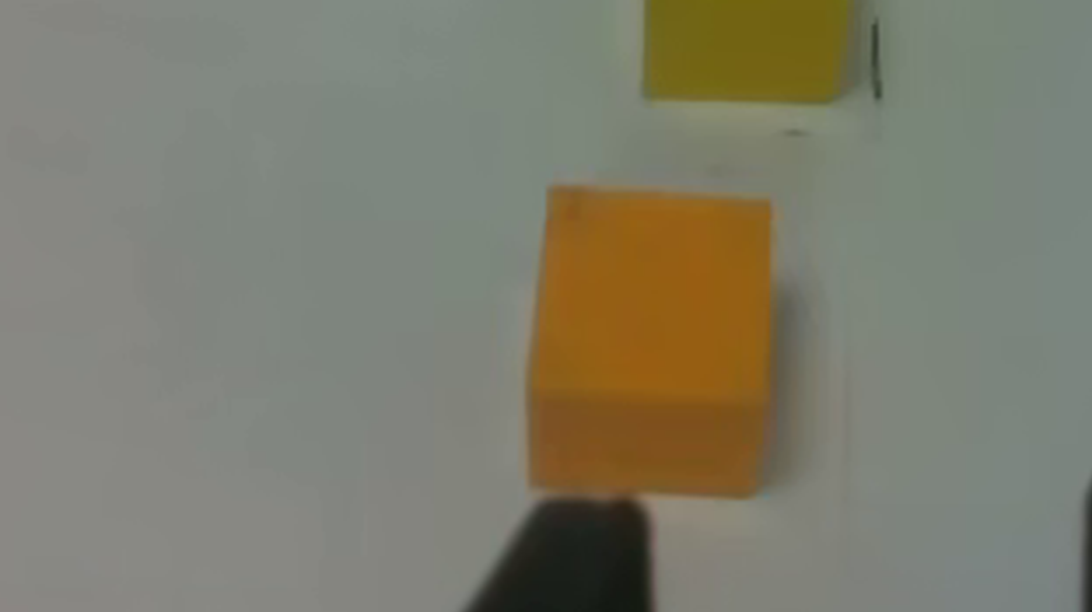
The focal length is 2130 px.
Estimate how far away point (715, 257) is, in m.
0.374
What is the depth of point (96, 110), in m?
0.428
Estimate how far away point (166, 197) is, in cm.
41.7
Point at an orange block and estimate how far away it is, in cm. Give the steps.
Pixel: (649, 365)
Edges: (647, 489), (656, 192)
Size in pixels = sqrt((656 - 647)**2 + (489 - 192)**2) = 297 px
Actual size ~ 5.3 cm
Depth = focal length * actual size / size in pixels = 2130 * 5.3 / 297 = 38.0 cm
